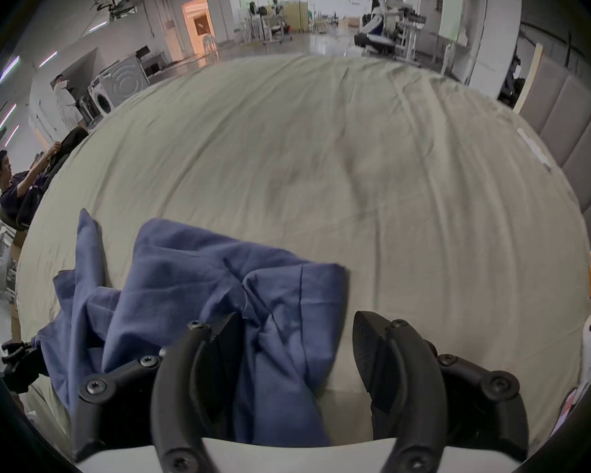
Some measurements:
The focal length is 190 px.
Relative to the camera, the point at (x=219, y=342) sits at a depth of 7.8 centimeters.
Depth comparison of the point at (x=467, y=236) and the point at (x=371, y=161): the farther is the point at (x=371, y=161).
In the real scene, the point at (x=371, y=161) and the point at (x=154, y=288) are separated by 21.3 centimeters, point to point.
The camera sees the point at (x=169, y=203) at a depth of 16.5 centimeters.
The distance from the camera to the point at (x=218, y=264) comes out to 13.2 centimeters.
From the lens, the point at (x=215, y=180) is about 17.2 centimeters away.
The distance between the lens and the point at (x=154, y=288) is 11.2 centimeters.
